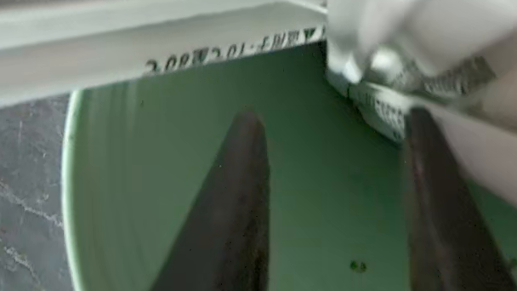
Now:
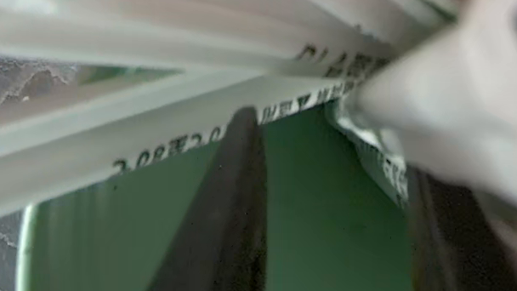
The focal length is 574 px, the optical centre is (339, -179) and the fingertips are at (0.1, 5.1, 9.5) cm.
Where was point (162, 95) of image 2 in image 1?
[190, 5]
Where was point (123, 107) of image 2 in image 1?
[158, 11]
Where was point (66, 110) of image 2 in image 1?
[113, 2]
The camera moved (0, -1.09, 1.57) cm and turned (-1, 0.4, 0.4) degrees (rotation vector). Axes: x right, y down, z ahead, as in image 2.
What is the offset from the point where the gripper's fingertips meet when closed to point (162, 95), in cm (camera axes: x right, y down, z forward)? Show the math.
Same point in image 1: (190, 5)
Lens distortion: small
With the camera's turn undone = (190, 5) rotated by (1, -0.4, -0.4) degrees = (188, -5)
Parallax in y = -5 - 95 = -100 px
Pixels from centre = -5 - (-179) = 174 px
Depth = (focal length * move down - pixels from centre * move ahead) / parallax = (574 * (-1.09) - 174 * 1.57) / (-100) = (-625.66 - 273.18) / (-100) = -898.84 / (-100) = 9.0 cm
Right of the camera ≈ -2.8 cm
Down from the camera ≈ 4.0 cm
From the fingertips = (right, down, depth) - fingertips = (-2.8, 4.0, 9.0) - (0.1, 5.1, 9.5) = (-2.9, -1.1, -0.5) cm
Is that point where the fingertips would close? maybe
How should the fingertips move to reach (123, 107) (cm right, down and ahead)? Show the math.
Same point in image 1: (158, 11)
Lens distortion: small
With the camera's turn undone = (158, 11) rotated by (1, -0.4, -0.4) degrees = (156, 2)
Parallax in y = 2 - 107 = -105 px
Pixels from centre = 2 - (-179) = 181 px
Depth = (focal length * move down - pixels from centre * move ahead) / parallax = (574 * (-1.09) - 181 * 1.57) / (-105) = (-625.66 - 284.17) / (-105) = -909.83 / (-105) = 8.7 cm
Right of the camera ≈ -3.3 cm
Down from the camera ≈ 4.0 cm
From the fingertips = (right, down, depth) - fingertips = (-3.3, 4.0, 8.7) - (0.1, 5.1, 9.5) = (-3.4, -1.1, -0.8) cm
Is that point where the fingertips would close? maybe
